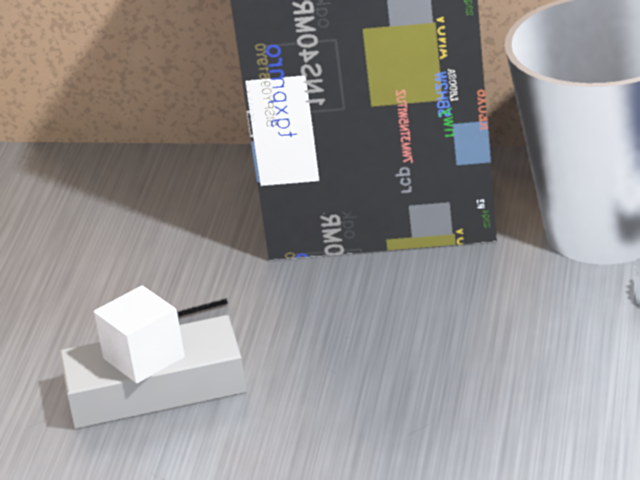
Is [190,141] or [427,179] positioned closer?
[427,179]

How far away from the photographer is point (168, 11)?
105.2cm

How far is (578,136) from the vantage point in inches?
36.46

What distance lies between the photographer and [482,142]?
96.3 cm

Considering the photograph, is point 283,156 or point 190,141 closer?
point 283,156

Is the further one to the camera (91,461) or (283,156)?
(283,156)

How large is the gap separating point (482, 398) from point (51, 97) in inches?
11.96

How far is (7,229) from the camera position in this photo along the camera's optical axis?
104.6 centimetres

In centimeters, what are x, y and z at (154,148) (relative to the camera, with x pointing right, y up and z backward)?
(-8.0, 4.4, -109.2)

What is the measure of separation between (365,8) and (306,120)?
0.059 m

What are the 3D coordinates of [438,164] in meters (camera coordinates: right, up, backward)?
(0.051, 0.033, -0.970)

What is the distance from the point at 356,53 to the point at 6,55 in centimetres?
22.0

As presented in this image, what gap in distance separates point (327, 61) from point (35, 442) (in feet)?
0.654

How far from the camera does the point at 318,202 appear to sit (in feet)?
3.221

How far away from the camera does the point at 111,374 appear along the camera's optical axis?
0.911 m

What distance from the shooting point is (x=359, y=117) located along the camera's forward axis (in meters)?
0.957

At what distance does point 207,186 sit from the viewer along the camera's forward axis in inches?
41.64

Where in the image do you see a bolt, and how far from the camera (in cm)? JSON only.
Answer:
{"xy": [202, 307], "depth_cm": 97.1}
